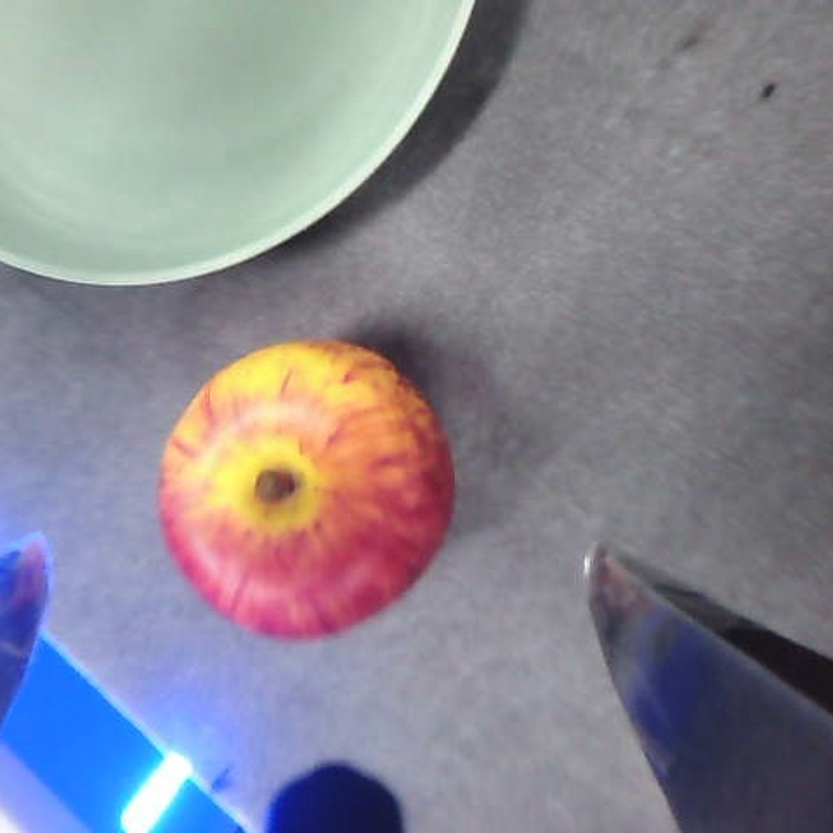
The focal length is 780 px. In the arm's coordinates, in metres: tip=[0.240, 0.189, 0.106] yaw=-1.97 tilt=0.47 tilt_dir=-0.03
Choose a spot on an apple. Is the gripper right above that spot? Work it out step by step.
Apple: at (306, 485)
Spot straight below the gripper: (348, 547)
Offset right in the picture ~ -0.011 m
Offset up in the picture ~ 0.013 m
Picture right, in the arm's axes = (cos(yaw), sin(yaw)) = (cos(-1.97), sin(-1.97)) = (-0.389, -0.921)
Picture up, in the arm's axes = (-sin(yaw), cos(yaw)) = (0.921, -0.389)
Move = offset right * picture right + offset up * picture up = -0.011 * (-0.389, -0.921) + 0.013 * (0.921, -0.389) = (0.016, 0.005) m
Target = tip + move = (0.240, 0.189) + (0.016, 0.005) = (0.256, 0.194) m
Distance to move = sqrt(0.016**2 + 0.005**2) = 0.017 m
Lined up (within 0.02 m)? 0.017 < 0.02, so yes
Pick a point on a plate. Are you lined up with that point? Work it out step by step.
Plate: at (106, 139)
Spot straight below the gripper: (348, 547)
Offset right in the picture ~ -0.088 m
Offset up in the picture ~ 0.119 m
Picture right, in the arm's axes = (cos(yaw), sin(yaw)) = (cos(-1.97), sin(-1.97)) = (-0.389, -0.921)
Picture up, in the arm's axes = (-sin(yaw), cos(yaw)) = (0.921, -0.389)
Move = offset right * picture right + offset up * picture up = -0.088 * (-0.389, -0.921) + 0.119 * (0.921, -0.389) = (0.144, 0.035) m
Target = tip + move = (0.240, 0.189) + (0.144, 0.035) = (0.384, 0.224) m
Distance to move = sqrt(0.144**2 + 0.035**2) = 0.148 m
Lined up (within 0.02 m)? 0.148 >= 0.02, so no
